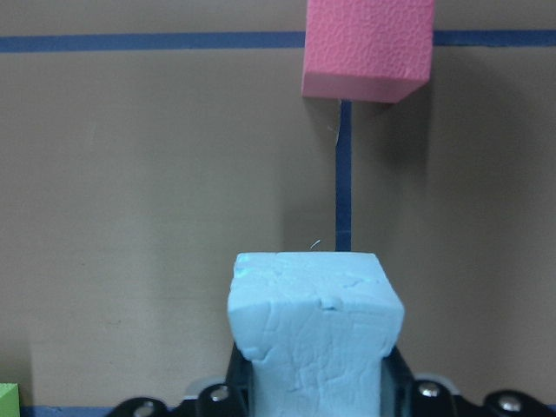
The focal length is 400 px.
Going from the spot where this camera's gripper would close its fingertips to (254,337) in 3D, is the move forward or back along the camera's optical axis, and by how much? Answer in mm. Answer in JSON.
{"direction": "back", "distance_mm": 29}

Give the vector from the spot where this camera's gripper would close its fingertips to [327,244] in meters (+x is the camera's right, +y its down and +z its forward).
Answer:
(0.017, -0.036, 0.096)

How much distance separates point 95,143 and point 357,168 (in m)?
0.17

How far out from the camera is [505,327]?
0.26 meters

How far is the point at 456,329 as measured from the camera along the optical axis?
26.0cm

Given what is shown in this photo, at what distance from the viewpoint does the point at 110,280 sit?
0.26 metres

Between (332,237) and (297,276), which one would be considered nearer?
(297,276)

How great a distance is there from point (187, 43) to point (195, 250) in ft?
0.42

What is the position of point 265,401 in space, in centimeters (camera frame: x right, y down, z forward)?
(-0.4, 5.1, 10.8)

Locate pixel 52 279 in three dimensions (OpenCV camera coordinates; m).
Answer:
(-0.148, 0.045, 0.261)

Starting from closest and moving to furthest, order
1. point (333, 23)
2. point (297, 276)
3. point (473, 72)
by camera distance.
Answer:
point (297, 276)
point (333, 23)
point (473, 72)

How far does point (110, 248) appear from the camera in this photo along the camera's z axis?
0.26 meters

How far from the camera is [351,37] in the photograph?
18.6 cm

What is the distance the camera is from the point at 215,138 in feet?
0.82

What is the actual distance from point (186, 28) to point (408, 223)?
7.21 inches

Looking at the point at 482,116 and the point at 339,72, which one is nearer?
the point at 339,72

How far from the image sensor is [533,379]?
10.32 inches

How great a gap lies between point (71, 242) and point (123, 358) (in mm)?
83

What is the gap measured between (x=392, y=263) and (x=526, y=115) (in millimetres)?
123

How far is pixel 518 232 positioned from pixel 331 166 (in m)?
0.12

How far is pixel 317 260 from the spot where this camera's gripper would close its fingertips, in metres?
0.04

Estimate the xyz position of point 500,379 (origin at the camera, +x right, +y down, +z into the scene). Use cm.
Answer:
(14.4, 11.1, 26.2)

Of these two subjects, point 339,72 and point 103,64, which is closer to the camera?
point 339,72

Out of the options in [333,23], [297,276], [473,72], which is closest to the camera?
[297,276]

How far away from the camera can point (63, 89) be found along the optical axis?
0.25m

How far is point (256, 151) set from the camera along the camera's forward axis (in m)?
0.25

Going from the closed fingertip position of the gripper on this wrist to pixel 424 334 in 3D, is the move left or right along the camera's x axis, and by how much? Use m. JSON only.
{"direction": "right", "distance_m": 0.081}
